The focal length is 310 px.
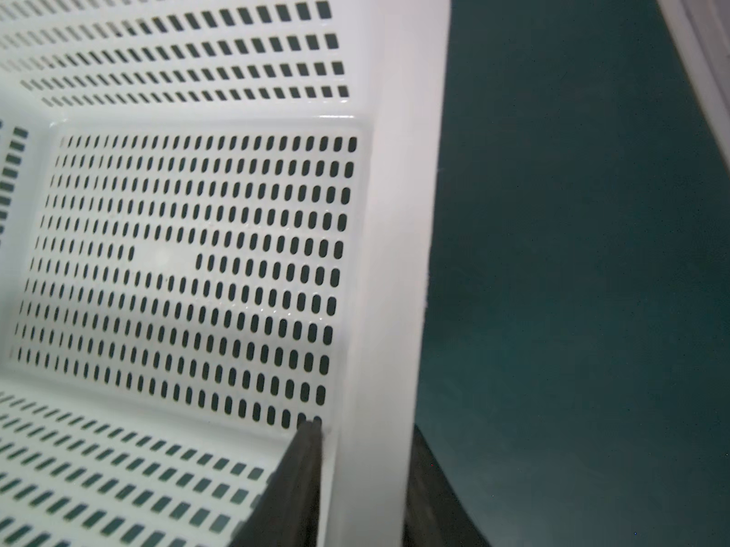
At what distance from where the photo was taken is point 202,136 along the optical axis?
0.198m

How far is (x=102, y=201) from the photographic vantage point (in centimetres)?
20.6

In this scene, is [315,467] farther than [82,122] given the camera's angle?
No

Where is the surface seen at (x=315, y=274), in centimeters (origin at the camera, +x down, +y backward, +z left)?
(0.0, -18.2, 3.0)

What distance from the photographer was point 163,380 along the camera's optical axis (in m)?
0.179

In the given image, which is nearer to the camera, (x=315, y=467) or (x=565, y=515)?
(x=315, y=467)

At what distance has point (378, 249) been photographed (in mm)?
71

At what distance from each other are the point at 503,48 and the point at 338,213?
0.485 feet

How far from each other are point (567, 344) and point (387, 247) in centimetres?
14.8

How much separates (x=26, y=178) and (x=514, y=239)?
0.341m

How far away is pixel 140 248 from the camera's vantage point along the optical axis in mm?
199

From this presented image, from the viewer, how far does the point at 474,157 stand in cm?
19.3

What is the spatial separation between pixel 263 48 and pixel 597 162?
0.189 metres

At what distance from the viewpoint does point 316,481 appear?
0.074 m

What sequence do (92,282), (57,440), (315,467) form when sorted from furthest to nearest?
1. (92,282)
2. (57,440)
3. (315,467)

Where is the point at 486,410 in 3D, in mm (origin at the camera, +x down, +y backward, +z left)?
(69, -171, -64)

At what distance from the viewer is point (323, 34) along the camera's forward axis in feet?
0.447

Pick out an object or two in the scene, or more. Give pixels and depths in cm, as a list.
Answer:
- white perforated plastic basket (396, 237): 7.1 cm
